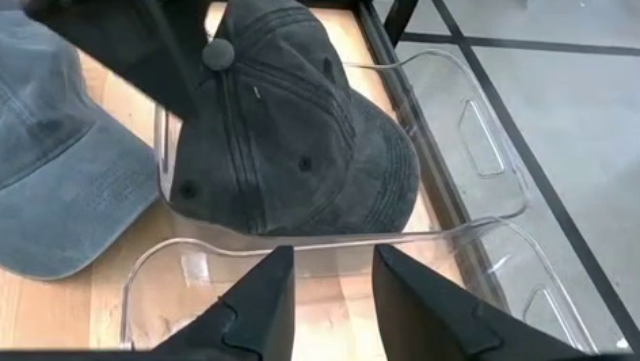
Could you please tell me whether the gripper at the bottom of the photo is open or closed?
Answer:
The gripper is open, with a gap between its two fingers.
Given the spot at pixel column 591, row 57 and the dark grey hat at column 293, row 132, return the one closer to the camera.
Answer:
dark grey hat at column 293, row 132
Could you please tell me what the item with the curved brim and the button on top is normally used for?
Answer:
It is normally worn on the head, often to shade the face from the sun.
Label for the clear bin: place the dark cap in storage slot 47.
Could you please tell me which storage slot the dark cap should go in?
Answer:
The dark cap should go in storage slot 47.
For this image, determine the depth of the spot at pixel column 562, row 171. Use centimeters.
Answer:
171.7
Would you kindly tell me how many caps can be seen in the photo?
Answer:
There are two caps in the photo.
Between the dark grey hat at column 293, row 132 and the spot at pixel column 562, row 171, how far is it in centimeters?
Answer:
174.9
